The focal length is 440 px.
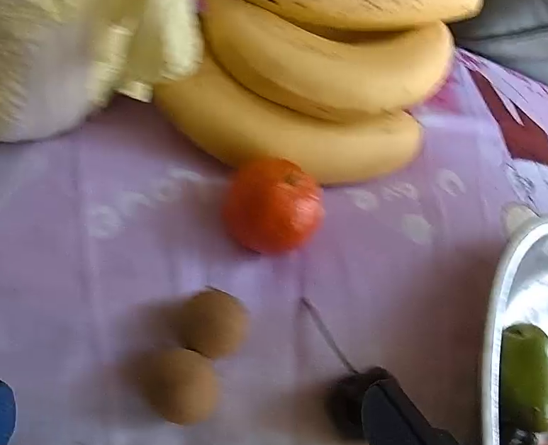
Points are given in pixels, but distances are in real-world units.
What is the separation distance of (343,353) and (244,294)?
0.047 metres

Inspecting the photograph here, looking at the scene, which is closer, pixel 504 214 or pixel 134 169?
pixel 134 169

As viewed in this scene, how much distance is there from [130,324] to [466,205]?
0.662ft

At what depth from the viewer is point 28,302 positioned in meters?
0.140

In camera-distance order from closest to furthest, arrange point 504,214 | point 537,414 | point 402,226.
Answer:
point 537,414 < point 402,226 < point 504,214

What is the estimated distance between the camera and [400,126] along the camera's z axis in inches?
9.25

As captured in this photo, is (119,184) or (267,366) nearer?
(267,366)

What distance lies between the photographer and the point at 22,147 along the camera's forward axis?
0.582 ft

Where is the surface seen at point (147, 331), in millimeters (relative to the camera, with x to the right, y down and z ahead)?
(-45, 40, 149)

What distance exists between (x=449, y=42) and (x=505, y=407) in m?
0.201

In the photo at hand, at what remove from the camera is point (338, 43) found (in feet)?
0.626

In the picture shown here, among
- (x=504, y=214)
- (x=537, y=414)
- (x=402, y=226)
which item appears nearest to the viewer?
(x=537, y=414)

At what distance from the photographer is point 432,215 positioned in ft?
0.757

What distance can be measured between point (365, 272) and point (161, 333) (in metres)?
0.096

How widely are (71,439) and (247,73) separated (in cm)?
15.8

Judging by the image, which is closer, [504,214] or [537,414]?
[537,414]

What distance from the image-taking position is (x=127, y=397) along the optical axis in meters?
0.134

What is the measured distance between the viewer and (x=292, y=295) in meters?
0.178

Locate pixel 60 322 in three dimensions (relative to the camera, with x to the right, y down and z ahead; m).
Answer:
(-0.076, 0.036, 0.140)

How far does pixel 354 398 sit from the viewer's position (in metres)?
0.148

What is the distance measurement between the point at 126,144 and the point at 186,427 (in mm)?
128

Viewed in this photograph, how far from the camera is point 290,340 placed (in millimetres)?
167

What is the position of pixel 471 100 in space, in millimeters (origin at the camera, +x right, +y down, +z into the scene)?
(168, -103, 329)
